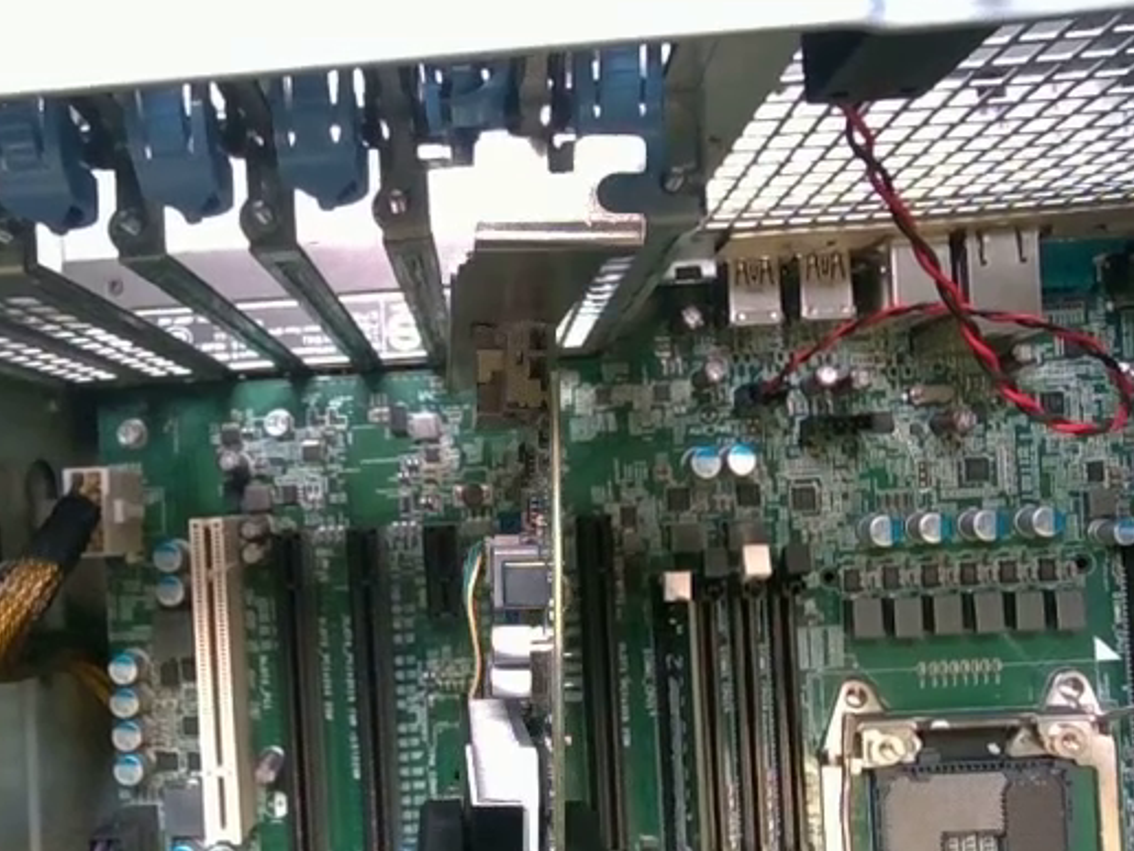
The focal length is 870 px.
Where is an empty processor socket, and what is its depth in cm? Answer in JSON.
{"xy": [970, 849], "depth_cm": 22.7}
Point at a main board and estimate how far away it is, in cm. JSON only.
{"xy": [838, 473], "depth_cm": 23.2}
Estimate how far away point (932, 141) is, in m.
0.154
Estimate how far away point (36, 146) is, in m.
0.116
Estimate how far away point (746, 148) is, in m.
0.153
